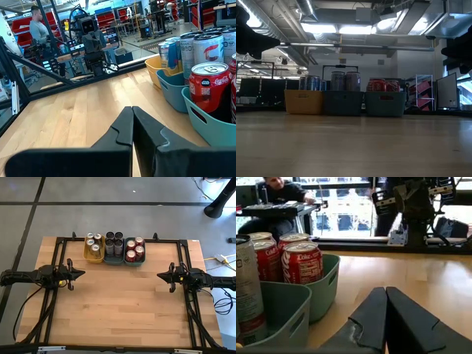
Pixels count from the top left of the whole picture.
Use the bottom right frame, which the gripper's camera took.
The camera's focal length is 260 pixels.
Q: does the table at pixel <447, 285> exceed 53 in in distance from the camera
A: No
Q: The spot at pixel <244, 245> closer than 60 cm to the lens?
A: Yes
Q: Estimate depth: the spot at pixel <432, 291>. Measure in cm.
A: I'd estimate 54.6 cm.
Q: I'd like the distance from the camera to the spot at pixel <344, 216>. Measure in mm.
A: I'd say 2653 mm.
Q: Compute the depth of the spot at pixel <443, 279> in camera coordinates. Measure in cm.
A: The depth is 60.1 cm.
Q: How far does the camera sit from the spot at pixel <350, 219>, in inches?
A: It's roughly 104.5 in from the lens.
